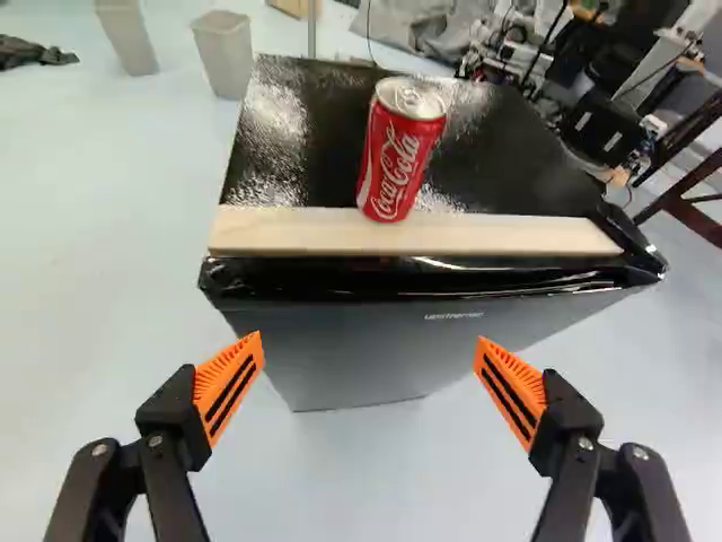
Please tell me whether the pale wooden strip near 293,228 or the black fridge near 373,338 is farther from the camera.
The black fridge.
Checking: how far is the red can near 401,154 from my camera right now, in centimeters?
Approx. 20.5 centimeters.
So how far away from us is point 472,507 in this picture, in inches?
Approx. 31.5 inches.
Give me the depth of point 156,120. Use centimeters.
Approx. 149.1 centimeters.
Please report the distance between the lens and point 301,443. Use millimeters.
Approx. 798 millimeters.
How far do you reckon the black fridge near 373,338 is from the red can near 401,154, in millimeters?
Approx. 217 millimeters.
